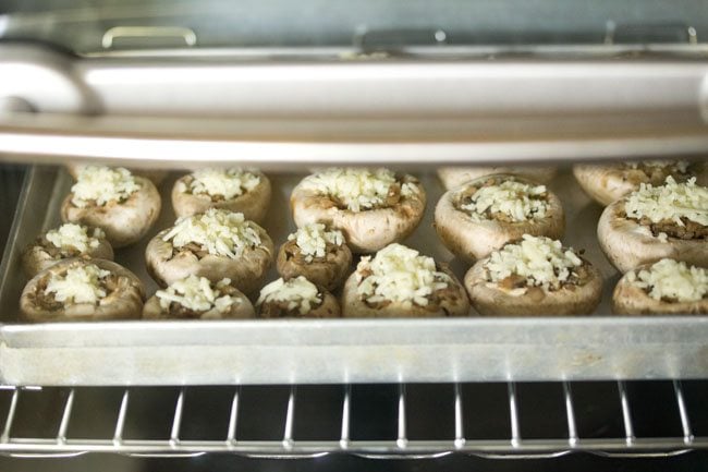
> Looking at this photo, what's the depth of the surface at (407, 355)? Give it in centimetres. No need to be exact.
45 cm
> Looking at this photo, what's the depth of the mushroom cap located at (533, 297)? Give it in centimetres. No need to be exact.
46 cm
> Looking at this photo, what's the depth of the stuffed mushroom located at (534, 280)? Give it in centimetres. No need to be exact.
47 cm
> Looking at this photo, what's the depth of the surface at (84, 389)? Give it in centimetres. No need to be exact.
47 cm
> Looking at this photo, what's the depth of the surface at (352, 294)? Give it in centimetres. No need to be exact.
47 cm
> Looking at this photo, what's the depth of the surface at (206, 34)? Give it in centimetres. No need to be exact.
46 cm
